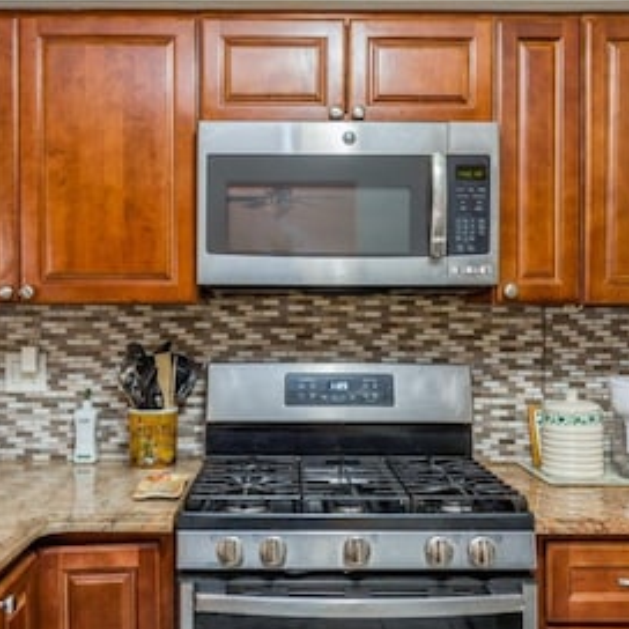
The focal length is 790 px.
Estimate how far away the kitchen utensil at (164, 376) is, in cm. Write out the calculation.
Endpoints: (163, 350), (171, 411)
Actual size ≈ 17.7 cm
Size in pixels = sqrt((171 - 163)^2 + (411 - 350)^2) = 62 px
Distance = focal length * actual size / size in pixels = 790 * 17.7 / 62 = 225.5 cm
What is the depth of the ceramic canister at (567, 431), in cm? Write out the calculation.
Endpoints: (570, 391), (570, 483)
Actual size ≈ 24.7 cm
Size in pixels = 483 - 391 = 92 px
Distance = focal length * actual size / size in pixels = 790 * 24.7 / 92 = 212.1 cm
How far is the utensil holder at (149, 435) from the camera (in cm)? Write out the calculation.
Endpoints: (152, 410), (152, 468)
Actual size ≈ 16.5 cm
Size in pixels = 468 - 410 = 58 px
Distance = focal length * actual size / size in pixels = 790 * 16.5 / 58 = 224.7 cm
